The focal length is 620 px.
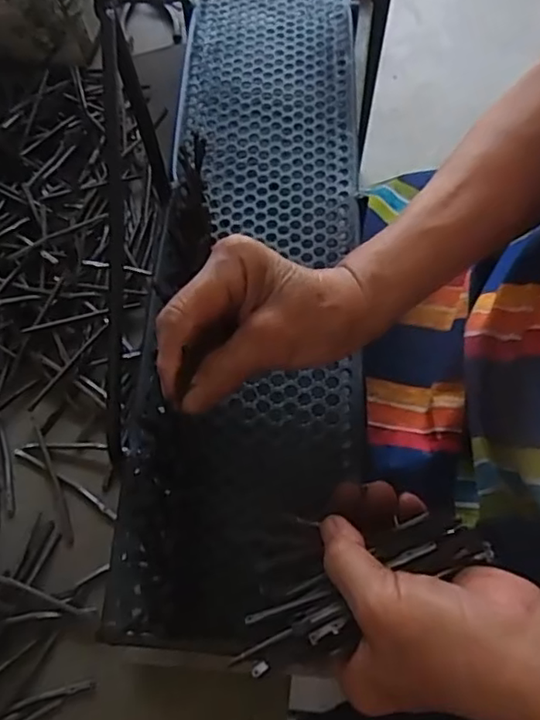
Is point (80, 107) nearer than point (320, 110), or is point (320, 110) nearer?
point (320, 110)

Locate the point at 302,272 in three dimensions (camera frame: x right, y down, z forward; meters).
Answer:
(0.016, -0.045, 0.315)

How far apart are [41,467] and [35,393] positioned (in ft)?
0.192

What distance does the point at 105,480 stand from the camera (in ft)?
1.495

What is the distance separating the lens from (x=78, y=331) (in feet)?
1.621

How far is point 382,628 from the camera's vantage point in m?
0.275

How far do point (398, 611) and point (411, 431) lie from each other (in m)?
0.230

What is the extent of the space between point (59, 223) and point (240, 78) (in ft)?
0.650

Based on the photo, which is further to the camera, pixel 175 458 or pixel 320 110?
pixel 320 110

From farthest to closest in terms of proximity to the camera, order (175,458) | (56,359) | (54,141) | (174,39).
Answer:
(174,39), (54,141), (56,359), (175,458)

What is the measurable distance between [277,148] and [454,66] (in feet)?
3.792

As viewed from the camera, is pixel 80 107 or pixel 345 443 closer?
pixel 345 443

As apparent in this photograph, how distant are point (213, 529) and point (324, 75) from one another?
383 millimetres

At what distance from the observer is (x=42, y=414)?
0.474m

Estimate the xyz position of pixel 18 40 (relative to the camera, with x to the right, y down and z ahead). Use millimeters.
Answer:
(-260, -330, 606)

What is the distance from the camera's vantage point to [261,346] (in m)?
0.305

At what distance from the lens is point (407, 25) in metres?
1.467

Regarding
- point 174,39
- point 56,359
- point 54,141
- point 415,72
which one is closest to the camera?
point 56,359

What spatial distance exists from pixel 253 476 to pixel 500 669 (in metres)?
0.173

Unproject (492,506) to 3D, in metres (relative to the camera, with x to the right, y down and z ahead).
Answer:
(0.140, 0.091, 0.410)

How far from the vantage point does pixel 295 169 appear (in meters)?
0.479

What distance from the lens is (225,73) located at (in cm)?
50.8

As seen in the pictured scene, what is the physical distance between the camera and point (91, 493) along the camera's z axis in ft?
1.477
